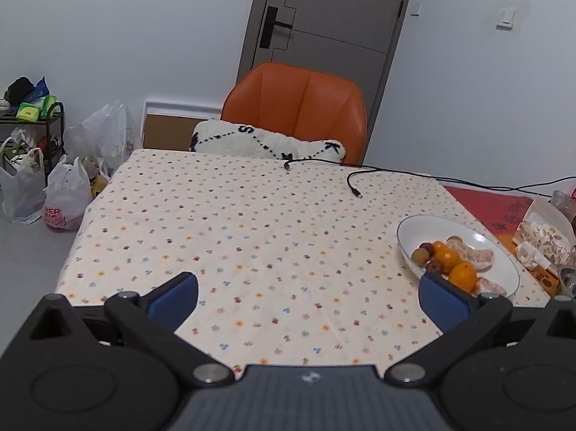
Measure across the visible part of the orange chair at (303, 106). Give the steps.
Physical size ≈ 43.9 cm
Edge pixels: (238, 83), (367, 128)
Size in the image = √((367 - 238)² + (128 - 83)²) = 137 px
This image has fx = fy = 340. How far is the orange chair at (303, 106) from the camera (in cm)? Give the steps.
Depth = focal length × physical size / size in the image = 340 × 43.9 / 137 = 108.9 cm
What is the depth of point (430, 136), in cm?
152.6
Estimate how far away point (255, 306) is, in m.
0.328
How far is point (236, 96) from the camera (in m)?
1.018
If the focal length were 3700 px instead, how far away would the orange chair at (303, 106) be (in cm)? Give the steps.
Depth = focal length × physical size / size in the image = 3700 × 43.9 / 137 = 1185.6 cm
